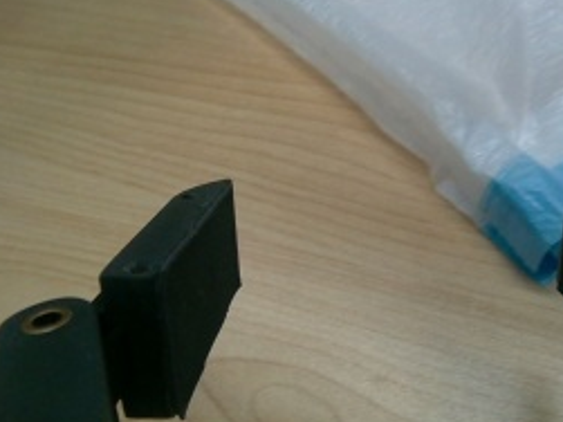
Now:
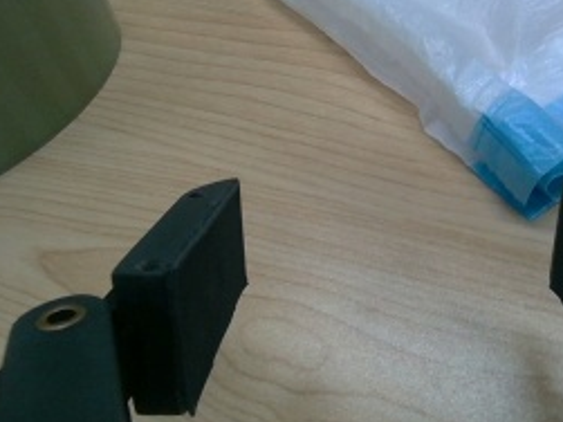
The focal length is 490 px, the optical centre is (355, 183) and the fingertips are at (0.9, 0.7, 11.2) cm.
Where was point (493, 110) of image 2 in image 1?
[501, 175]
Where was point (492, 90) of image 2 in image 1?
[501, 155]
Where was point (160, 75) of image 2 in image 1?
[177, 128]
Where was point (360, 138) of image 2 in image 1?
[372, 196]
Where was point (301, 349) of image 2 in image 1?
[312, 419]
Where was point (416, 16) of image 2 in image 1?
[426, 77]
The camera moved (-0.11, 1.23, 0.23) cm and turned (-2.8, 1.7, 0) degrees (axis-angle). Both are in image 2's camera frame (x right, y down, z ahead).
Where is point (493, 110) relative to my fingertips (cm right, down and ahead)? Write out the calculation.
Match in image 1: (501, 175)
Lens distortion: small
With the camera's turn undone = (501, 175) rotated by (2.8, -1.7, 0) degrees = (486, 151)
Parallax in y = 151 − 110 = 41 px
Pixels from centre = 151 − 183 = -32 px
Depth = (focal length × move down − pixels from centre × move ahead) / parallax = (490 × 1.23 − (-32) × 0.23) / 41 = (602.7 − (-7.36)) / 41 = 610.06 / 41 = 14.9 cm
Right of the camera = (x − centre x) × depth / focal length = (493 − 355) × 14.9 / 490 = 4.2 cm
Down from the camera = (y − centre y) × depth / focal length = (110 − 183) × 14.9 / 490 = -2.2 cm
From the fingertips = (right, down, depth) − fingertips = (4.2, -2.2, 14.9) − (0.9, 0.7, 11.2) = (3.3, -2.9, 3.7) cm
Would the fingertips close on that exact spot? no
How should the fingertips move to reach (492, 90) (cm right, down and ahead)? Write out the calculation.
Match in image 1: (501, 155)
Lens distortion: small
With the camera's turn undone = (501, 155) rotated by (2.8, -1.7, 0) degrees = (486, 131)
Parallax in y = 131 − 90 = 41 px
Pixels from centre = 131 − 183 = -52 px
Depth = (focal length × move down − pixels from centre × move ahead) / parallax = (490 × 1.23 − (-52) × 0.23) / 41 = (602.7 − (-11.96)) / 41 = 614.66 / 41 = 15.0 cm
Right of the camera = (x − centre x) × depth / focal length = (492 − 355) × 15.0 / 490 = 4.2 cm
Down from the camera = (y − centre y) × depth / focal length = (90 − 183) × 15.0 / 490 = -2.8 cm
From the fingertips = (right, down, depth) − fingertips = (4.2, -2.8, 15.0) − (0.9, 0.7, 11.2) = (3.3, -3.5, 3.8) cm
Would the fingertips close on that exact spot? no
